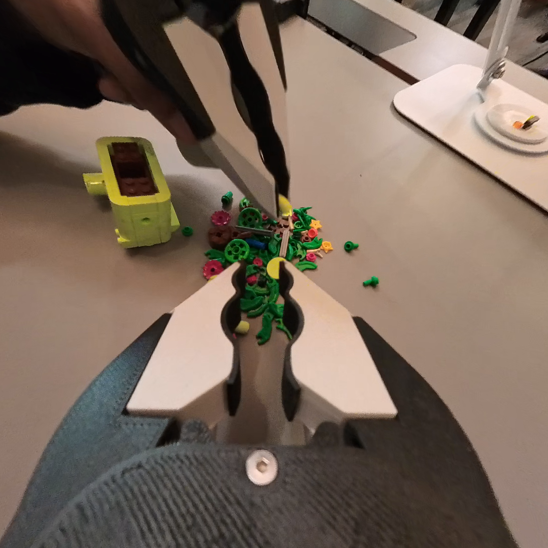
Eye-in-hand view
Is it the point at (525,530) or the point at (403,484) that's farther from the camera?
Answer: I'd go with the point at (525,530).
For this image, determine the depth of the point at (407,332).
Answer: Close to 7 inches.
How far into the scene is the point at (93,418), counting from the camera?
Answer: That's 2 inches.
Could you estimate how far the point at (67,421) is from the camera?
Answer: Roughly 2 inches.
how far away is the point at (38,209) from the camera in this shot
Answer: Close to 8 inches.
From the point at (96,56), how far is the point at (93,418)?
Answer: About 6 inches, straight-line.
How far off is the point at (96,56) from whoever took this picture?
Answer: It's 5 inches away.
